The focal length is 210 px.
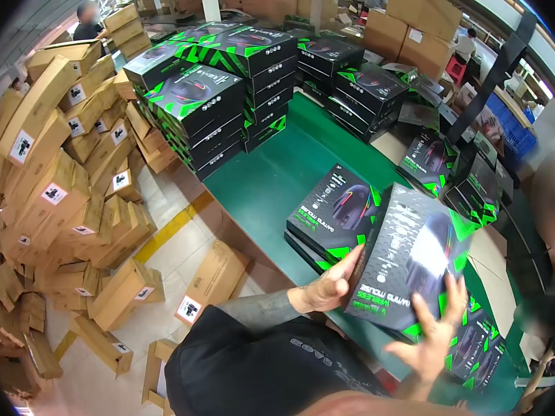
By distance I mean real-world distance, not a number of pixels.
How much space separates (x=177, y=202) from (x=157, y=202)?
17.0 centimetres

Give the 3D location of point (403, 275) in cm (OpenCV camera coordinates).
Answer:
(16.4, 8.7, 23.0)

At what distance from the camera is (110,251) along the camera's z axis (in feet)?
3.096

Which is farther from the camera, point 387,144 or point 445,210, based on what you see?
point 387,144

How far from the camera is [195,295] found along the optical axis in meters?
0.925

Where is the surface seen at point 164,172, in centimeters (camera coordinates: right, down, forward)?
(-82.9, -26.7, 139.9)

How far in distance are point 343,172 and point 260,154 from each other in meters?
0.258

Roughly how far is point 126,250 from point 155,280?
0.279 metres

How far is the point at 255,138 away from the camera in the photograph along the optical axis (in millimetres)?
579

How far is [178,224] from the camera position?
4.229ft

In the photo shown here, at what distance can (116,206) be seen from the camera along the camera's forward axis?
918mm

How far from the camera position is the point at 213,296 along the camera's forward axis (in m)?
0.940

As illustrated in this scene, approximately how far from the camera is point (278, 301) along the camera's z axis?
0.321 m

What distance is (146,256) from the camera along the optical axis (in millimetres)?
1191

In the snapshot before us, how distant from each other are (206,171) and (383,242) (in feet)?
1.571

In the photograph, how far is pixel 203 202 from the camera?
1.351 metres

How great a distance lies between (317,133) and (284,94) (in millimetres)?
217

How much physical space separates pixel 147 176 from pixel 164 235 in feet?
1.754

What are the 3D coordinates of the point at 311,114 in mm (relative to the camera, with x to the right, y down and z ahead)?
(123, -340, 712)
